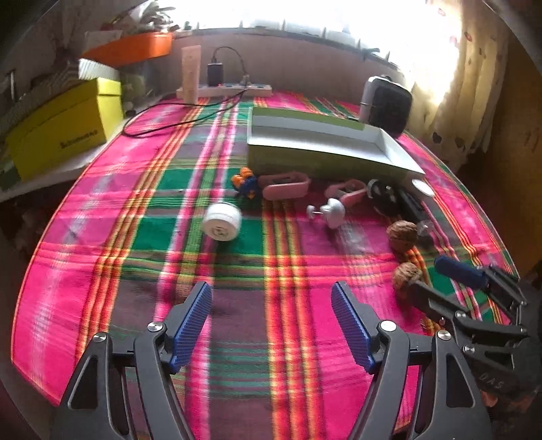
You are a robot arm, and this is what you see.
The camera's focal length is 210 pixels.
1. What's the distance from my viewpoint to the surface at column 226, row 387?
3.7 in
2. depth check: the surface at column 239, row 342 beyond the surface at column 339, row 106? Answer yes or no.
no
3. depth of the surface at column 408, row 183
9.3 in
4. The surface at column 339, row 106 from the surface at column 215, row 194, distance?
21.0 in
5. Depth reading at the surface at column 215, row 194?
7.7 in
